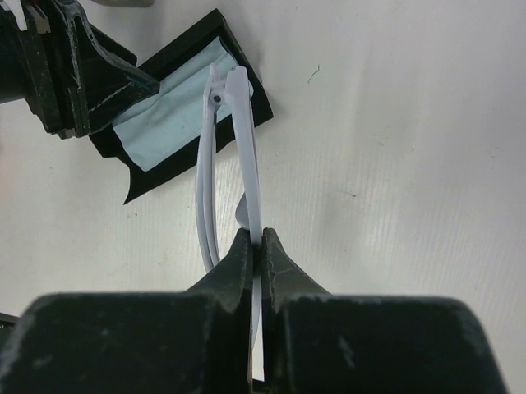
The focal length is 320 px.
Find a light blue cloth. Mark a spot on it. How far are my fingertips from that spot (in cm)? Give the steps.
Where the fingertips would meet: pixel (259, 234), depth ~ 14.9 cm
Light blue cloth: pixel (161, 123), depth ~ 30.2 cm
Forward = object depth - fingertip depth = 30.2 - 14.9 = 15.3 cm
Right of the fingertips ~ -9.4 cm
Down from the fingertips ~ -8.7 cm
Distance = sqrt(forward**2 + right**2 + down**2) = sqrt(15.3**2 + (-9.4)**2 + (-8.7)**2) = 20.0 cm
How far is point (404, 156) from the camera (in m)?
0.27
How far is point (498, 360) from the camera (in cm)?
27.8
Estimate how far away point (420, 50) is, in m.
0.26
